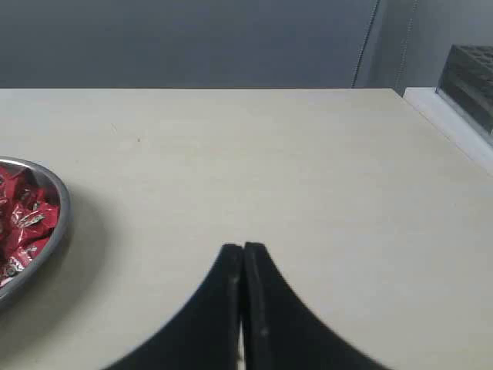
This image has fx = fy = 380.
Operator: How far to go forward till I'm level with the steel bowl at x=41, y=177?
A. 38.3 cm B. 26.3 cm
Robot: B.
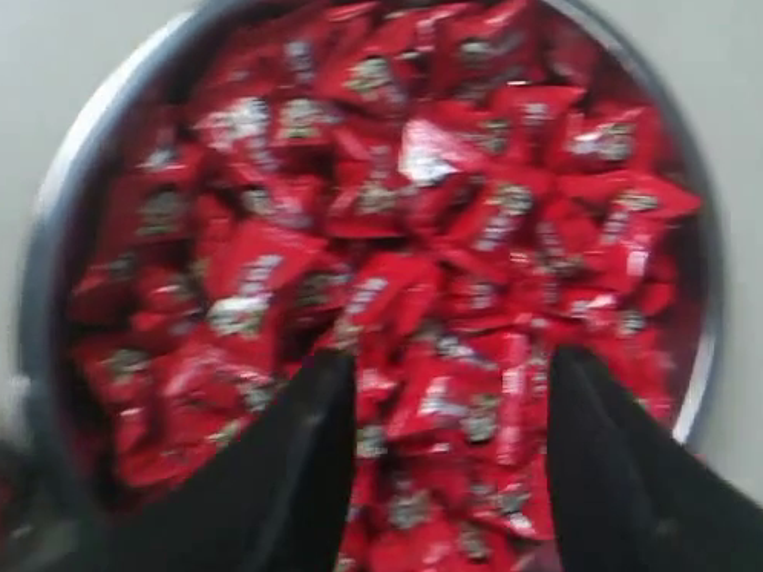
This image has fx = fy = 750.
Operator: How far to go forward till I'm level with the steel bowl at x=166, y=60?
A. 8.5 cm B. 3.4 cm C. 5.3 cm D. 13.5 cm
Robot: D.
